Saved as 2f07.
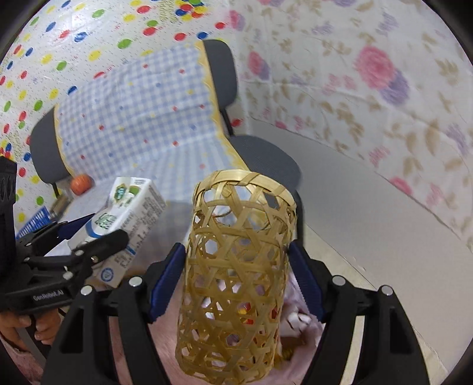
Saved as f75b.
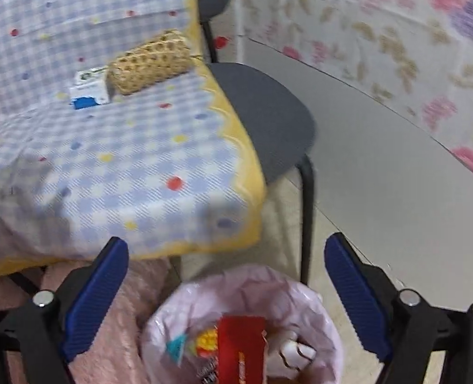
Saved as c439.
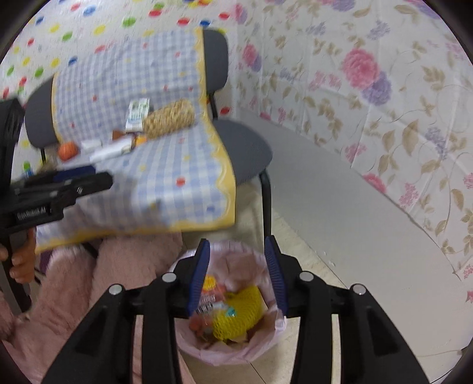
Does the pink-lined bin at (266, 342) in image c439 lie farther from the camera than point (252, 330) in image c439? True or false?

false

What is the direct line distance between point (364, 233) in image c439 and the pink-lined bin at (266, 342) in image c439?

around 41.1 cm

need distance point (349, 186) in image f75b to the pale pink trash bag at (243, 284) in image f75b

around 40.8 cm

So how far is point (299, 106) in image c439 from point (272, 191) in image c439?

around 42.3 cm

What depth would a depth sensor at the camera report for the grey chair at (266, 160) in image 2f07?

around 36.7 cm

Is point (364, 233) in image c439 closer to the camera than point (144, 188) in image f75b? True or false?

false

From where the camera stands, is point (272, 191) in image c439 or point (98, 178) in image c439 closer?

point (98, 178) in image c439

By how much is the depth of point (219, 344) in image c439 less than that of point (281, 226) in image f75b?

49.8 cm

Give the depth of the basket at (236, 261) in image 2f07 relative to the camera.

around 9.2 cm

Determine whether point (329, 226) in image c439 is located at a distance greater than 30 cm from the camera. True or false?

true

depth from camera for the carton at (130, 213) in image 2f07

around 13.9 cm

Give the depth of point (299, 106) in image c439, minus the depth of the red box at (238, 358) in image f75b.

13.2 cm

